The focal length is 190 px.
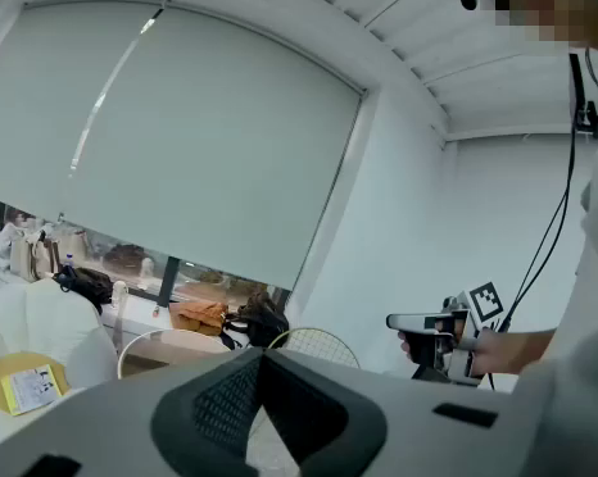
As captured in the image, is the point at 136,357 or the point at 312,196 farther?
the point at 312,196

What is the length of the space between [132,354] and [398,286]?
1.92 meters

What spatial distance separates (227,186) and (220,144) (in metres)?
0.28

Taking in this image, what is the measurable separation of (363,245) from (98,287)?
5.679 feet

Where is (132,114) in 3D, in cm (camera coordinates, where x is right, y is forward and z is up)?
(-96.3, 82.3, 80.5)

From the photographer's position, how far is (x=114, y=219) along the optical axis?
2.791 feet

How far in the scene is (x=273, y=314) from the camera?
1.23m

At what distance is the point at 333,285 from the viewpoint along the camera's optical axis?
1.33 meters

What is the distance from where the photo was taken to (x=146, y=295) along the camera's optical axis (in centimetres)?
105.4

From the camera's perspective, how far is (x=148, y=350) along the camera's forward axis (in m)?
0.71

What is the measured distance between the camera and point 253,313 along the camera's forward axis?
112.3 cm

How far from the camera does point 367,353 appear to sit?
1.59 meters

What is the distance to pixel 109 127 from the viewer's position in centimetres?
76.5

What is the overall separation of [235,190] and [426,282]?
1.95 metres

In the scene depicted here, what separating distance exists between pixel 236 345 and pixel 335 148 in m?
1.59

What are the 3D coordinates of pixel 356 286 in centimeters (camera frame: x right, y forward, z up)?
(43.0, 141.6, -34.9)

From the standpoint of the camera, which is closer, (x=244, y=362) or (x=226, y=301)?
(x=244, y=362)

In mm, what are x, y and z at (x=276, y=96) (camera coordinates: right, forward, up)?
(-120, 1215, 997)

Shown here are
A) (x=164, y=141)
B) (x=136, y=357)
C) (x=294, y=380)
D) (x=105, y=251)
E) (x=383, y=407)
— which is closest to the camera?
(x=383, y=407)

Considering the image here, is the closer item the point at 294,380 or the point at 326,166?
the point at 294,380

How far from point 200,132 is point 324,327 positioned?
156.3cm

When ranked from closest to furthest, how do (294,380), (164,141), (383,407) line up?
(383,407), (294,380), (164,141)

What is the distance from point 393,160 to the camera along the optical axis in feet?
4.86
